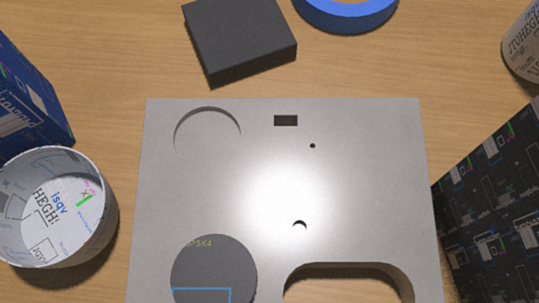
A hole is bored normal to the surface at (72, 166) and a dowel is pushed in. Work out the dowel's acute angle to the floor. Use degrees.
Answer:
9 degrees
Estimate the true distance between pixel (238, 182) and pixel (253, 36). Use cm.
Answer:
13.2 cm
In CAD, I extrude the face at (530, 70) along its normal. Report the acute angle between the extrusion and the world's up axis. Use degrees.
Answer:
90 degrees
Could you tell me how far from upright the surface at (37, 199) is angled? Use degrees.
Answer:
90 degrees
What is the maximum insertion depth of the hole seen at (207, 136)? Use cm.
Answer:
0.6 cm
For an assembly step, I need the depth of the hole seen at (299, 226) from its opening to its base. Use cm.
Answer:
0.8 cm
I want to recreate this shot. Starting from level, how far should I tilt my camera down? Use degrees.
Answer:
70 degrees
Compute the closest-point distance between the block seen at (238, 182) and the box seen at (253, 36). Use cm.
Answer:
2.8 cm
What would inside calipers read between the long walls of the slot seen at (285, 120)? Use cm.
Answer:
0.9 cm
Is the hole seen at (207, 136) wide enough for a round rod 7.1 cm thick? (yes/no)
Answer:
no
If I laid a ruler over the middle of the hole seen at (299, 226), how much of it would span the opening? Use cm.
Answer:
1.0 cm
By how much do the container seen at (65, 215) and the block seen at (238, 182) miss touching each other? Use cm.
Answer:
1.7 cm
